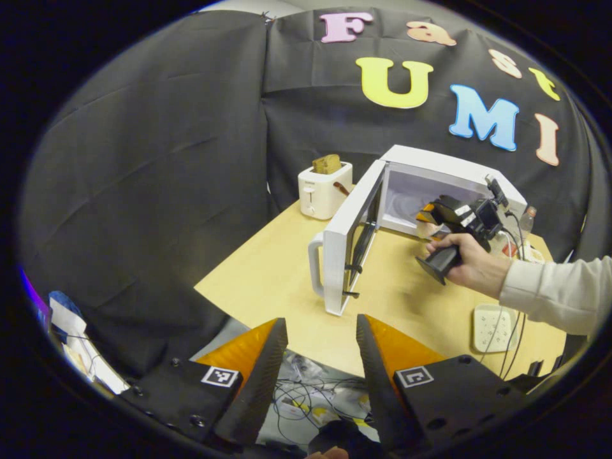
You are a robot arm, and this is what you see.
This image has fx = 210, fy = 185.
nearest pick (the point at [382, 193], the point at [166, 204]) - the point at [382, 193]
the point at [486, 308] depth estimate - 33cm
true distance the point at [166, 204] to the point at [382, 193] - 78cm
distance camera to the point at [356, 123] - 82cm
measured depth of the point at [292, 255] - 58cm
